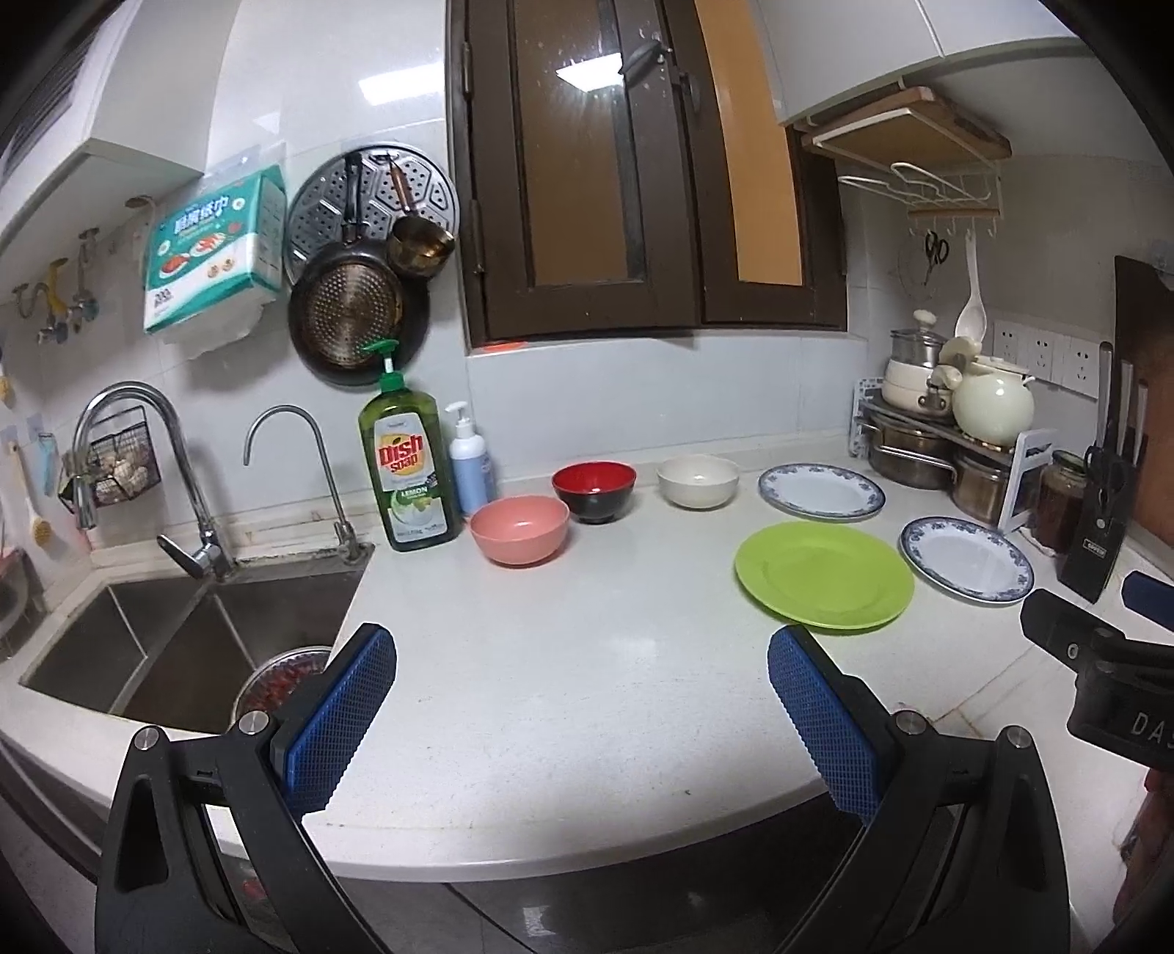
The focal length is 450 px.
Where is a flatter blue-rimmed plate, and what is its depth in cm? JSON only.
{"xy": [821, 492], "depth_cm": 66.6}
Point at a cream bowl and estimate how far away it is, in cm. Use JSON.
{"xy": [695, 472], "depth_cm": 70.9}
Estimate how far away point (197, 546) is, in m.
0.564
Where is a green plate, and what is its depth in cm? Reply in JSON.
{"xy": [821, 574], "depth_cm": 46.4}
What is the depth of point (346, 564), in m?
0.609
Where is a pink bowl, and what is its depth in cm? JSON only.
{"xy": [523, 521], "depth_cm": 61.1}
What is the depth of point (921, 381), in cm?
59.6
